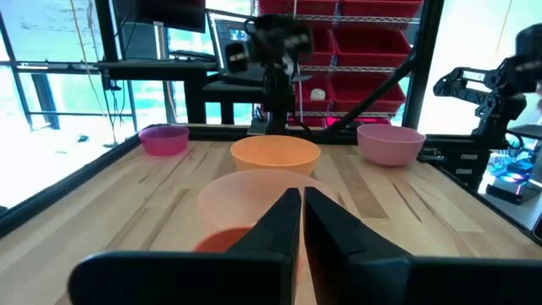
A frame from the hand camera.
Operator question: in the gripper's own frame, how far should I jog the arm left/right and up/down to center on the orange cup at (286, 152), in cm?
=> right by 1.5 centimetres, down by 12.9 centimetres
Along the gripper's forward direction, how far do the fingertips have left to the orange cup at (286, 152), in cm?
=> 42.9 centimetres
